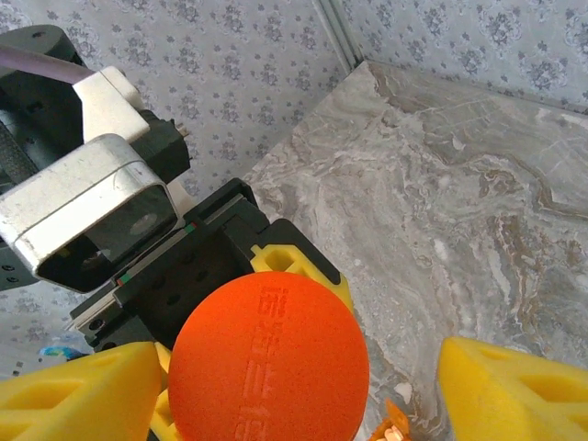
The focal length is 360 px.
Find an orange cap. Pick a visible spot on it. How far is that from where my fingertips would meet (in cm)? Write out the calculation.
Where the fingertips would meet: at (299, 356), depth ≈ 9.3 cm
Orange cap: at (270, 367), depth ≈ 8.7 cm
Ahead = object depth - fingertip depth = 8.7 - 9.3 = -0.6 cm
Right of the fingertips ≈ -0.7 cm
Down from the fingertips ≈ 0.0 cm
Distance = √(ahead² + right² + down²) = √((-0.6)² + (-0.7)² + 0.0²) = 0.9 cm
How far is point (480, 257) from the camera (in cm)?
43.4
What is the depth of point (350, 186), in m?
0.60
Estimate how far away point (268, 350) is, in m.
0.09
